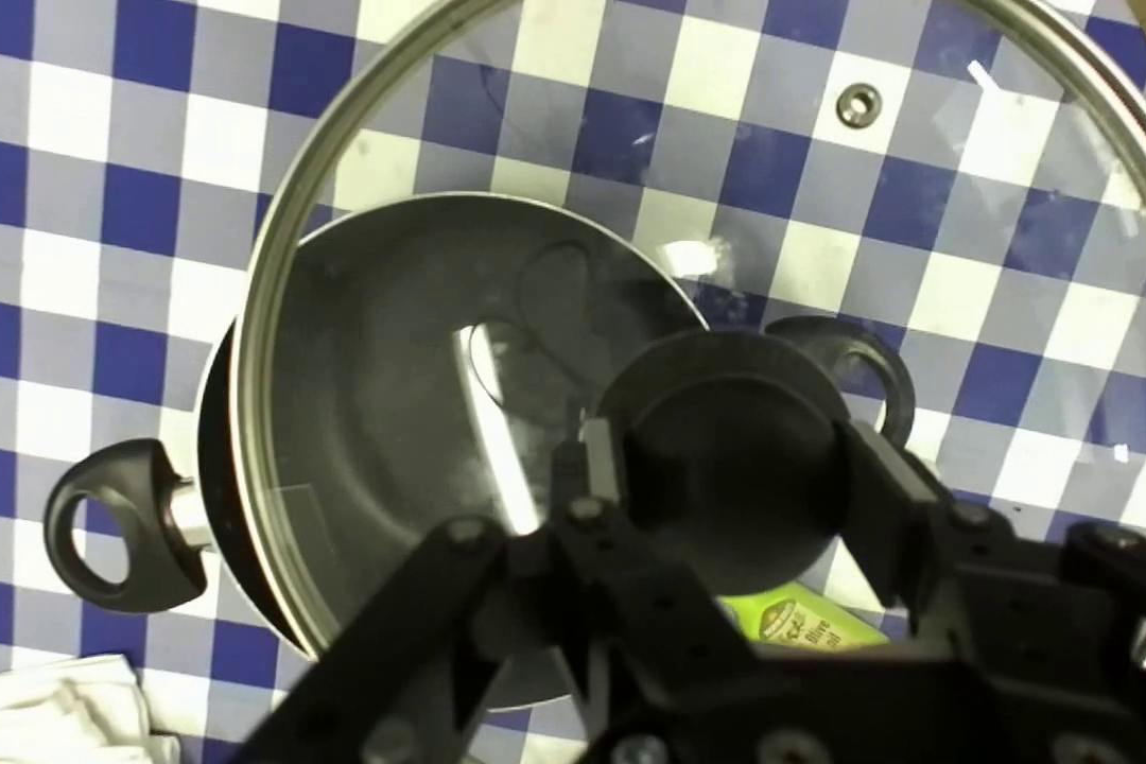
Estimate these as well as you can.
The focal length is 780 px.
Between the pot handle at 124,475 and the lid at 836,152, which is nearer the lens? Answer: It's the pot handle.
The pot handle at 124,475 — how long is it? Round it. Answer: I'd put the pot handle at 124,475 at 8cm.
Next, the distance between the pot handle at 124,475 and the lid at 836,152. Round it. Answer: Looks like 38cm.
